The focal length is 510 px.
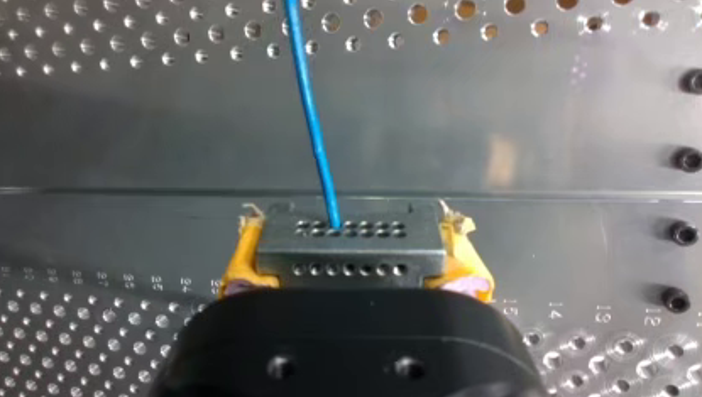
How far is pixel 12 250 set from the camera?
1.106 feet

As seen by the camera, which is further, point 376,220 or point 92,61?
point 92,61

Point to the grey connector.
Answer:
(344, 242)

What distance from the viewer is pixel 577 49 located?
8.34 inches

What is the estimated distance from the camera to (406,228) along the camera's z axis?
0.119 meters

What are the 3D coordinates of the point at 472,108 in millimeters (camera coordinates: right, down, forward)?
(55, -40, 230)

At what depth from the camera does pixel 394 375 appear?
7.2 centimetres

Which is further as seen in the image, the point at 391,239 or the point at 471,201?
the point at 471,201

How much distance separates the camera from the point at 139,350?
31.7cm

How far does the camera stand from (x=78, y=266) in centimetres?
32.2

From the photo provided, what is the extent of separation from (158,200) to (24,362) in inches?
6.80

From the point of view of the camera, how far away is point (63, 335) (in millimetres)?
336

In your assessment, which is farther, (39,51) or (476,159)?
(39,51)

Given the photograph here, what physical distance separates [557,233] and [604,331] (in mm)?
49

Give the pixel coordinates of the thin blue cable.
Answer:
[313,115]

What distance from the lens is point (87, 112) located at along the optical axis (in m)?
0.298

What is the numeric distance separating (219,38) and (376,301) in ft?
0.707

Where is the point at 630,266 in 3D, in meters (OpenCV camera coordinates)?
(0.120, 0.029, 0.219)
